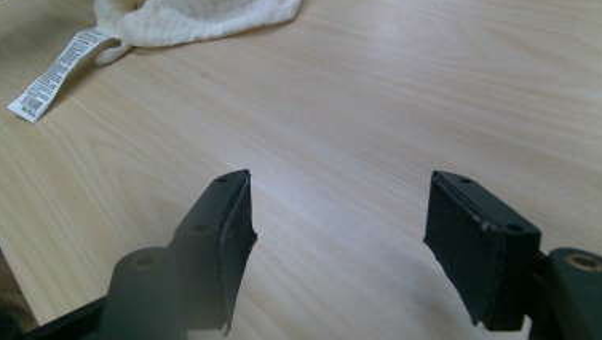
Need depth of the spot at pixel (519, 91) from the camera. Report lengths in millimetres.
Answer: Seen from the camera, the spot at pixel (519, 91) lies at a depth of 161 mm.
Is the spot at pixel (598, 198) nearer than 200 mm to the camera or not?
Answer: yes
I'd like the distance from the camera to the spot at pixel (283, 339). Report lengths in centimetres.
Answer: From the lens, the spot at pixel (283, 339) is about 12.4 cm away.
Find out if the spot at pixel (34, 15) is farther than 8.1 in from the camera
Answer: yes
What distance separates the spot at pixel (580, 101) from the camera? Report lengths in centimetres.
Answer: The range from the camera to the spot at pixel (580, 101) is 15.0 cm.
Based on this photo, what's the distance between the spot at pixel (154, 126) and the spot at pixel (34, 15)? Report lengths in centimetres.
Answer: The estimated distance from the spot at pixel (34, 15) to the spot at pixel (154, 126) is 29.2 cm.
